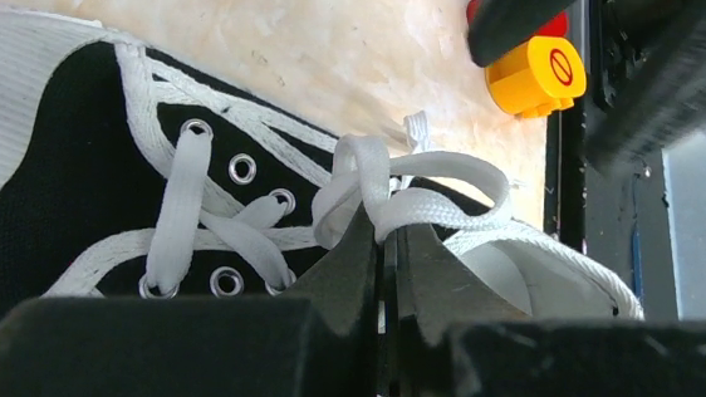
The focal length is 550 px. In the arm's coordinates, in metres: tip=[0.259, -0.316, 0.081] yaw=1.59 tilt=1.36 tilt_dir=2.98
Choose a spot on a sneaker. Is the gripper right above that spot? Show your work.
Sneaker: at (70, 170)
Going straight down, the gripper lands at: (391, 208)
Error right in the image: about -0.075 m
Error up in the image: about 0.001 m
Image right, in the arm's axes = (cos(yaw), sin(yaw)) = (cos(1.59), sin(1.59)) = (-0.019, 1.000)
Image up, in the arm's axes = (-sin(yaw), cos(yaw)) = (-1.000, -0.019)
Move = error right * image right + error up * image up = -0.075 * (-0.019, 1.000) + 0.001 * (-1.000, -0.019) = (0.000, -0.075) m
Goal = tip + move = (0.259, -0.316) + (0.000, -0.075) = (0.259, -0.391) m
Distance to move = sqrt(0.000^2 + (-0.075)^2) = 0.075 m
Lined up (within 0.02 m)? 0.075 >= 0.02, so no
